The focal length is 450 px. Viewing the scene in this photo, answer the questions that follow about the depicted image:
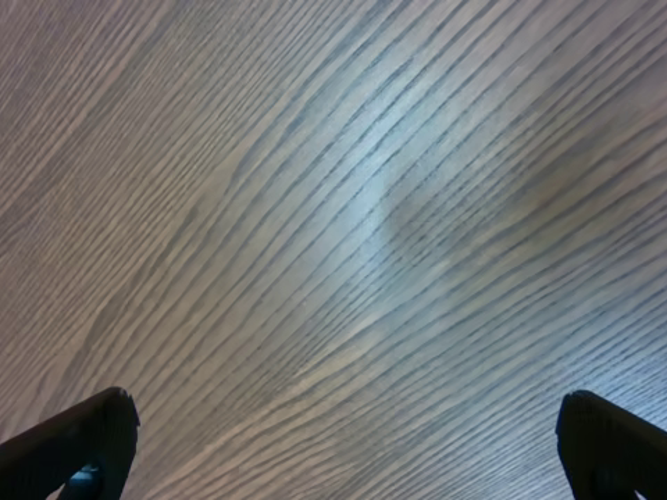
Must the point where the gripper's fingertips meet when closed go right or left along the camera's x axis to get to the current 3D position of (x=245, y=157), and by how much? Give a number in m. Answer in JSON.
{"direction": "left", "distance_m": 0.053}

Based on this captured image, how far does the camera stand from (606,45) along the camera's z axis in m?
0.20

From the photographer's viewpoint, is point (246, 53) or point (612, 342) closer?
point (612, 342)

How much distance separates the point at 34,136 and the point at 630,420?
35.3 centimetres

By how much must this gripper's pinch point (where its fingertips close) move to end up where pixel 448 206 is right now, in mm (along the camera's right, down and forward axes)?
(58, -58, 141)

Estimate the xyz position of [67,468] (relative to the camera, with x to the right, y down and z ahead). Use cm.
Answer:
(-4.3, 3.6, 7.4)

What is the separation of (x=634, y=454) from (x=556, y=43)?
19.6 centimetres

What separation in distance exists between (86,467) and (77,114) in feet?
0.89

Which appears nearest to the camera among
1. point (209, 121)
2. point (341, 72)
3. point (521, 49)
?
point (521, 49)

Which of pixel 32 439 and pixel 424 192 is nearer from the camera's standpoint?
pixel 32 439

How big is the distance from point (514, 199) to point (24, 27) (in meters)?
0.31

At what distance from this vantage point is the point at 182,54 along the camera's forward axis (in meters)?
0.26

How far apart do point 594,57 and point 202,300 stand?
25.4 cm

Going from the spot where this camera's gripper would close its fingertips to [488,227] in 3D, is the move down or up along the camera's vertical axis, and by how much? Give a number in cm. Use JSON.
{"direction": "up", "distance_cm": 4.6}

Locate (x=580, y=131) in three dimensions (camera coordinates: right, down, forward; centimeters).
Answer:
(11.8, -5.7, 21.1)

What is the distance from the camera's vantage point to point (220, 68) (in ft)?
0.84

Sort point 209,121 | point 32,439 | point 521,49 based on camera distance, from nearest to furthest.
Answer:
point 32,439 → point 521,49 → point 209,121

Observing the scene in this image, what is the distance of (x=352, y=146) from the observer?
0.800ft

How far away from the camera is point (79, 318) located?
32.4 centimetres

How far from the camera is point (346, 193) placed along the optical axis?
0.25m

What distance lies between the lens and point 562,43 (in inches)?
8.10

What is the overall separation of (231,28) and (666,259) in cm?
25.4

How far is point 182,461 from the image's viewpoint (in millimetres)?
326

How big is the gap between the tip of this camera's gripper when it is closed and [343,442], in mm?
209

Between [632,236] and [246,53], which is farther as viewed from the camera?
[246,53]

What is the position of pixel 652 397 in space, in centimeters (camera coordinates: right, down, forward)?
(16.5, 7.7, 22.7)

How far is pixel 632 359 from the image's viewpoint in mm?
226
